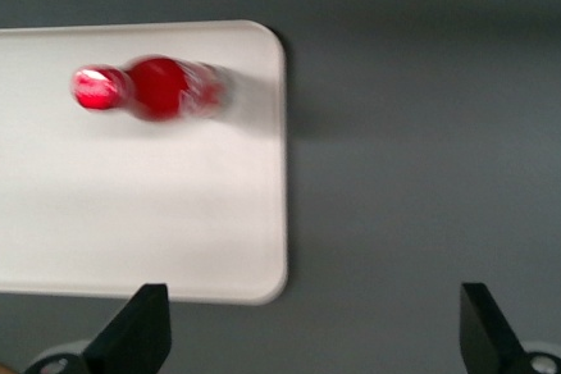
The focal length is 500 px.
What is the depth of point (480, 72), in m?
0.447
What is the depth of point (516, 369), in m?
0.094
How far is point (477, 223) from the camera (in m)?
0.455
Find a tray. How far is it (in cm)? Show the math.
Location: (78, 211)
Opposite edges: (106, 27), (106, 296)
Apparent span = 296 - 27 = 269 px
True span: about 26.8 cm
Distance from the camera = focal length * true span / apparent span = 500 * 26.8 / 269 = 49.8 cm
